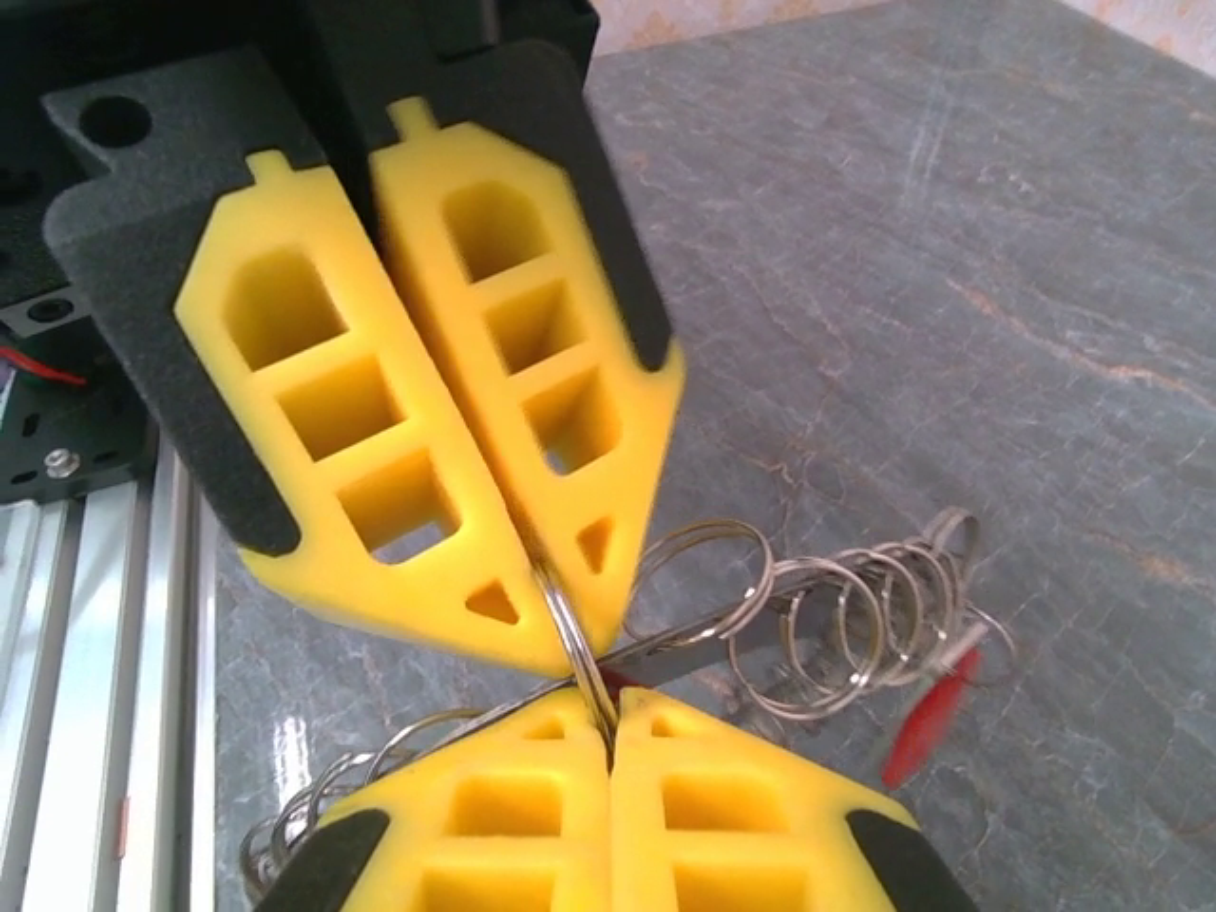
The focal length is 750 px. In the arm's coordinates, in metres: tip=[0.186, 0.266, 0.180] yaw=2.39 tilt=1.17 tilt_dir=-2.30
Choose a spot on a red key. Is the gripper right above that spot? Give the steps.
Red key: at (928, 719)
Going straight down, the gripper lands at: (618, 729)
Error right in the picture ≈ 0.100 m
Error up in the picture ≈ 0.062 m
Picture right, in the arm's axes = (cos(yaw), sin(yaw)) = (cos(2.39), sin(2.39)) = (-0.731, 0.683)
Picture up, in the arm's axes = (-sin(yaw), cos(yaw)) = (-0.683, -0.731)
Move = error right * picture right + error up * picture up = 0.100 * (-0.731, 0.683) + 0.062 * (-0.683, -0.731) = (-0.115, 0.023) m
Goal = tip + move = (0.186, 0.266) + (-0.115, 0.023) = (0.071, 0.289) m
Distance to move = sqrt((-0.115)^2 + 0.023^2) = 0.117 m
Lined up (within 0.02 m)? 0.117 >= 0.02, so no
